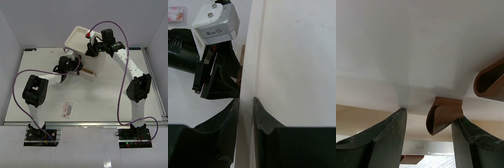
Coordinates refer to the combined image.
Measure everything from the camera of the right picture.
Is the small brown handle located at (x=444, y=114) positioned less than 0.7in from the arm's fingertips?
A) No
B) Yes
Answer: A
